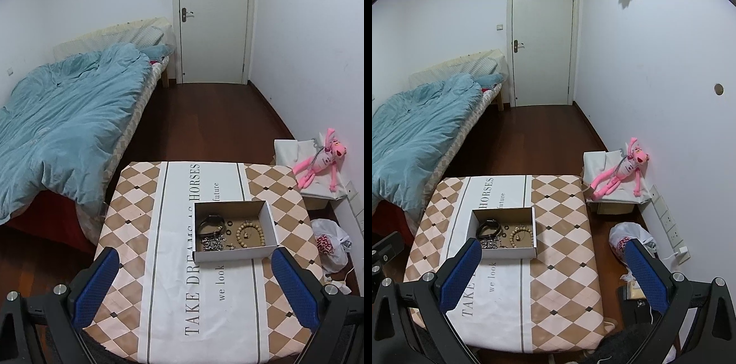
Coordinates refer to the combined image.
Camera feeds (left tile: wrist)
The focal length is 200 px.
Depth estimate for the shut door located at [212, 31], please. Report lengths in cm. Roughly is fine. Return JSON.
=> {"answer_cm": 180}
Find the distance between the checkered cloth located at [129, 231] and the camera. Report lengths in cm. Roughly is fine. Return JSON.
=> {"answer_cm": 47}
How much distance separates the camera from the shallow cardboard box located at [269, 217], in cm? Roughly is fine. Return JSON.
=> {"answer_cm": 40}
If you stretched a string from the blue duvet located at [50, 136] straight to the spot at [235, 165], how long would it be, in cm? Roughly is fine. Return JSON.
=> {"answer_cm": 61}
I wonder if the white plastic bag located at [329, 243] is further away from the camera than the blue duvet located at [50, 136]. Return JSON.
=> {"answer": true}
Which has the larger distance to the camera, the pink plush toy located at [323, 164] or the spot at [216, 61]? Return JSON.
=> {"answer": "spot at [216, 61]"}
